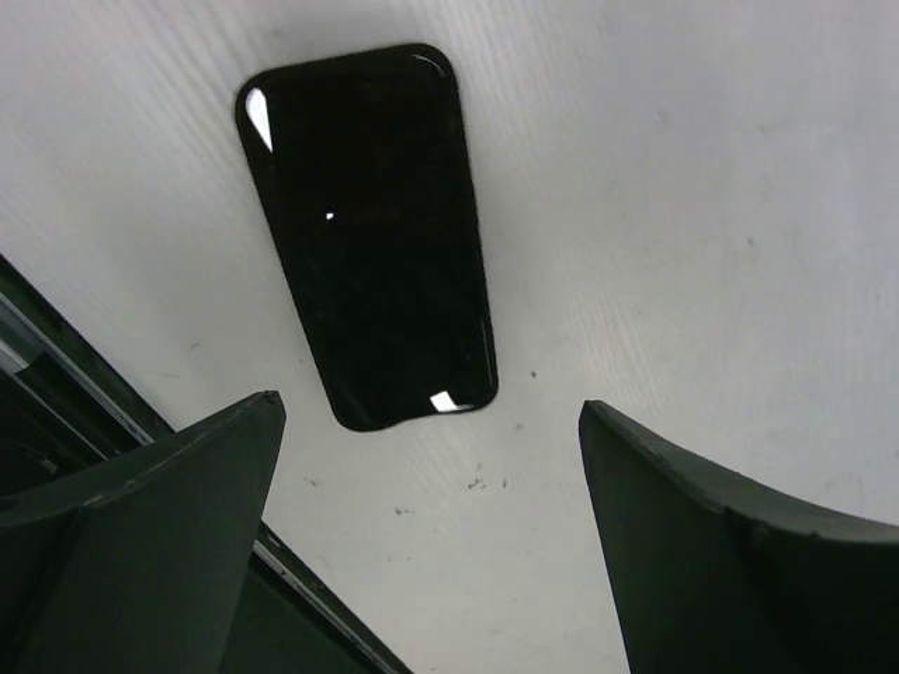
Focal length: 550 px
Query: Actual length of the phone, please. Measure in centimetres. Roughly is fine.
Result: 15
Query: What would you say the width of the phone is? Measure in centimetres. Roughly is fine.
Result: 8
